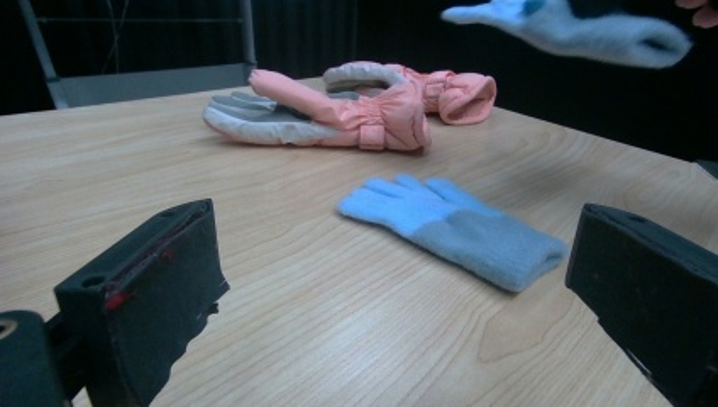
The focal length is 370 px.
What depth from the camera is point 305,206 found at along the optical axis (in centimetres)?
25.4

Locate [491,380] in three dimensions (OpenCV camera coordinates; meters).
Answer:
(0.053, 0.071, 0.147)

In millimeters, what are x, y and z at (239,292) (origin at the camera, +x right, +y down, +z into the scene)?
(-59, 43, 181)

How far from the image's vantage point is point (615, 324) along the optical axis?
79 millimetres

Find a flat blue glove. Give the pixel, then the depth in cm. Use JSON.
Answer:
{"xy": [458, 229], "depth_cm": 21.3}

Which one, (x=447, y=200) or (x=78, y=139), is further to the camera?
(x=78, y=139)

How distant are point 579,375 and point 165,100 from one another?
19.18 inches

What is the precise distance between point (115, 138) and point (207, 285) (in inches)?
12.95

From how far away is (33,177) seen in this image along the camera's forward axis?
0.873 ft

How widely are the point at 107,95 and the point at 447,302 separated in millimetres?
1215

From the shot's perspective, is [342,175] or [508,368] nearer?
[508,368]

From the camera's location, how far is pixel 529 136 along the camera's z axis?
0.410 metres

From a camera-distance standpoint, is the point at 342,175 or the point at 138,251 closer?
the point at 138,251

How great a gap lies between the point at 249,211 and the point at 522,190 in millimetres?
210

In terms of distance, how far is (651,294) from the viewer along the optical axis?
7.0cm

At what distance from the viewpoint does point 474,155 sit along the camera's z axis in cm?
35.0

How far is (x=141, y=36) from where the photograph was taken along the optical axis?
3.873 feet

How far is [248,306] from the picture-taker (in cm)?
17.3
